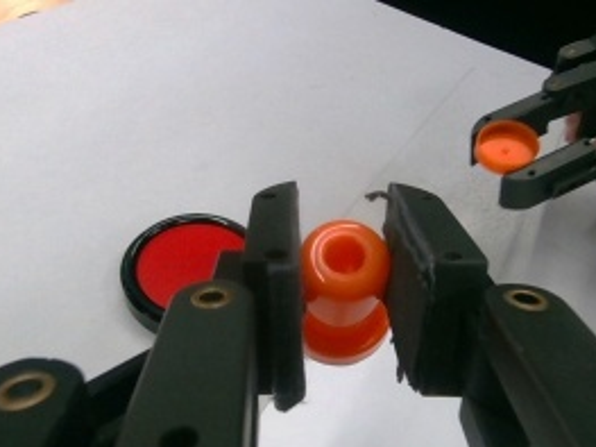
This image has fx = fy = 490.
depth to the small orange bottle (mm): 102
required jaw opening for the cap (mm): 27
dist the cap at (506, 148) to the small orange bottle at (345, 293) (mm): 154
